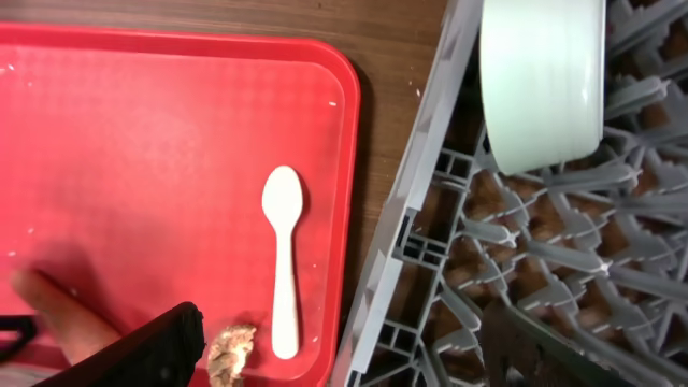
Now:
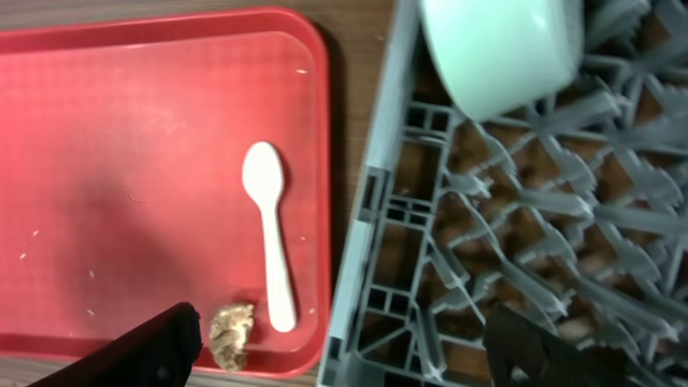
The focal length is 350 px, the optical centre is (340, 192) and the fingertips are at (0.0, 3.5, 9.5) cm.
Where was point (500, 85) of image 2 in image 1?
[539, 146]
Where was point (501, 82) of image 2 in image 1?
[540, 144]
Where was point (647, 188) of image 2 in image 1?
[642, 251]
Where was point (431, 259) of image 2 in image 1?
[442, 298]
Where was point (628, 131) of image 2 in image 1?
[629, 197]
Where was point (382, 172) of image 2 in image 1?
[415, 212]
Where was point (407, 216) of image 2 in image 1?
[422, 255]
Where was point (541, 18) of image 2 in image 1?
[586, 93]
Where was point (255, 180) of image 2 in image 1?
[275, 203]
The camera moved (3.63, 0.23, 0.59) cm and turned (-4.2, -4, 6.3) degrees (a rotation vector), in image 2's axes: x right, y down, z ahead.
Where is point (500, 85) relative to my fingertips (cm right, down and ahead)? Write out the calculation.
In image 1: (539, 146)
Lens distortion: small
With the camera's turn undone = (539, 146) rotated by (4.2, 4, -6.3) degrees = (568, 93)
Disparity in x = 568 − 500 = 68 px
Pixels from centre = 568 − 340 = 228 px
Depth = (focal length × move right − pixels from centre × move ahead) / disparity = (350 × 3.63 − 228 × 0.59) / 68 = (1270.5 − 134.52) / 68 = 1135.98 / 68 = 16.7 cm
Right of the camera = (x − centre x) × depth / focal length = (500 − 340) × 16.7 / 350 = 7.6 cm
Down from the camera = (y − centre y) × depth / focal length = (85 − 192) × 16.7 / 350 = -5.1 cm
Offset = (right, down, depth) − fingertips = (7.6, -5.1, 16.7) − (0.0, 3.5, 9.5) = (7.6, -8.6, 7.2) cm
Between the fingers? no
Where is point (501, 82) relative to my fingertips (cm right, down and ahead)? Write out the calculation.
In image 1: (540, 144)
Lens distortion: small
With the camera's turn undone = (540, 144) rotated by (4.2, 4, -6.3) degrees = (569, 90)
Disparity in x = 569 − 501 = 68 px
Pixels from centre = 569 − 340 = 229 px
Depth = (focal length × move right − pixels from centre × move ahead) / disparity = (350 × 3.63 − 229 × 0.59) / 68 = (1270.5 − 135.11) / 68 = 1135.39 / 68 = 16.7 cm
Right of the camera = (x − centre x) × depth / focal length = (501 − 340) × 16.7 / 350 = 7.7 cm
Down from the camera = (y − centre y) × depth / focal length = (82 − 192) × 16.7 / 350 = -5.2 cm
Offset = (right, down, depth) − fingertips = (7.7, -5.2, 16.7) − (0.0, 3.5, 9.5) = (7.7, -8.7, 7.2) cm
Between the fingers? no
